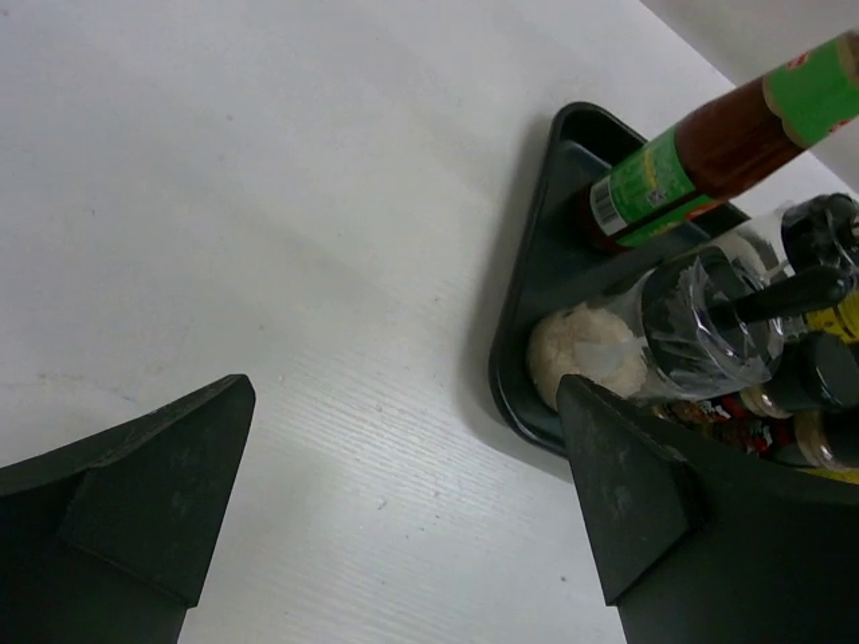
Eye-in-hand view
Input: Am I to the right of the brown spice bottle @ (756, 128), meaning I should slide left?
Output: nope
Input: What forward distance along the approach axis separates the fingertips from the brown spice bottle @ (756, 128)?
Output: 0.151 m
